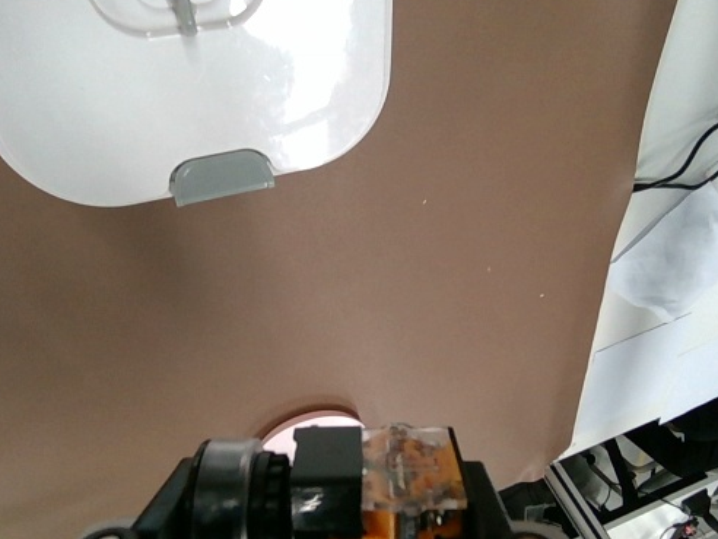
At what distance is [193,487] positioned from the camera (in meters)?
0.137

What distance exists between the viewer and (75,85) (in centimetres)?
30.4

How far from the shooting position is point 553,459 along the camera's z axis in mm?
1206

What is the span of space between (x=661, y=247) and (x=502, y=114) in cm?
41.6

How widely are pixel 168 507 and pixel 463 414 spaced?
87.9cm

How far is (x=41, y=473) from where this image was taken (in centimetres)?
69.7

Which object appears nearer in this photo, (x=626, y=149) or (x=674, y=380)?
(x=626, y=149)

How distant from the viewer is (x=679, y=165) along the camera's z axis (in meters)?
0.744

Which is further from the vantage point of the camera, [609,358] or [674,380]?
[674,380]

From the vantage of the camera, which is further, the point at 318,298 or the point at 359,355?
the point at 359,355

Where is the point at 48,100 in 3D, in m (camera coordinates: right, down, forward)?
(-0.165, -0.090, 0.304)

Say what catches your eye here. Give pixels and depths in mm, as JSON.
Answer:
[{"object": "orange switch", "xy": [371, 516], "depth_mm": 121}]

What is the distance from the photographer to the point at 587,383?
3.431 feet

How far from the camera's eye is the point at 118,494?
77.5cm

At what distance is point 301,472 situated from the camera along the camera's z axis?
12.8 centimetres

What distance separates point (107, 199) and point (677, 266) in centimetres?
85.0

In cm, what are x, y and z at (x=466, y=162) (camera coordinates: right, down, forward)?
(11.7, -11.6, 62.0)

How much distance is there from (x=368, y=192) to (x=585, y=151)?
274 millimetres
